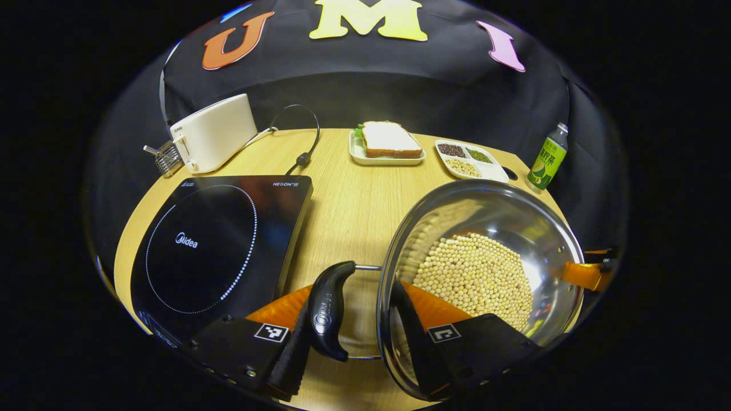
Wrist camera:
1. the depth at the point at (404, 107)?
45.8 centimetres
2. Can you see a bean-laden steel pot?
yes
